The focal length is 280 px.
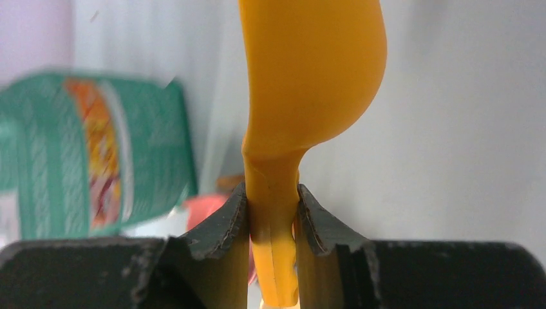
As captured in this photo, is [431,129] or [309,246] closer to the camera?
[309,246]

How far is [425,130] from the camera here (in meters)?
0.266

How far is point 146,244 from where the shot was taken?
3.4cm

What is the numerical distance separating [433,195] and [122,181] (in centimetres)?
33.8

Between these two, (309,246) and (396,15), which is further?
(396,15)

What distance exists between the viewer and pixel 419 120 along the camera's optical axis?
0.268 metres

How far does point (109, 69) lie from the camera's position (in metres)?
0.575

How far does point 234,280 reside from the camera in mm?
75

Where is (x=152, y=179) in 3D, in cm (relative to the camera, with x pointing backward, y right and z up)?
(-36.1, -16.0, -3.2)

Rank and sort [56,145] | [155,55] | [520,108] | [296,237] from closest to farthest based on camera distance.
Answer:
1. [296,237]
2. [520,108]
3. [56,145]
4. [155,55]

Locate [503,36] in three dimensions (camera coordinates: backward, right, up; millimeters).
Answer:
(-229, 190, 100)

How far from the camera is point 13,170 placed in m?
0.247

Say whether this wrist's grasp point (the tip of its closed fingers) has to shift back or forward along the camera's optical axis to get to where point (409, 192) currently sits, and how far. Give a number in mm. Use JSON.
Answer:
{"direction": "forward", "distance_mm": 129}

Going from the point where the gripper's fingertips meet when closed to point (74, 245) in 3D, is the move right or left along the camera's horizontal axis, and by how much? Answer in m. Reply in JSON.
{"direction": "left", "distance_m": 0.024}

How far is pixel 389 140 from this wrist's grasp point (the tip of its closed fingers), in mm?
183

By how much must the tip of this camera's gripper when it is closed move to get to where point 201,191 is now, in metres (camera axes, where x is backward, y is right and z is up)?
(-0.298, -0.118, -0.041)

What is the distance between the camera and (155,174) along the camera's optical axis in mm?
363

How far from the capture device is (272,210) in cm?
11.7

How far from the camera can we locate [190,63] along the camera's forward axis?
440 mm

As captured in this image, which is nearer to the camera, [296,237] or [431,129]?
[296,237]

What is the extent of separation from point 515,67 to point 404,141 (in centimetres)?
10.4

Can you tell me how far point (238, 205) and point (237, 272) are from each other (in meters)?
0.030

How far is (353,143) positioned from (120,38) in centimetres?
50.9

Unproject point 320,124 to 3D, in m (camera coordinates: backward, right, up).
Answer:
(-0.101, 0.016, 0.011)

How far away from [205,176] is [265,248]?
0.330 meters

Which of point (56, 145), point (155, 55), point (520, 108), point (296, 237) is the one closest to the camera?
point (296, 237)

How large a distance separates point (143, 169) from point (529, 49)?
15.95 inches
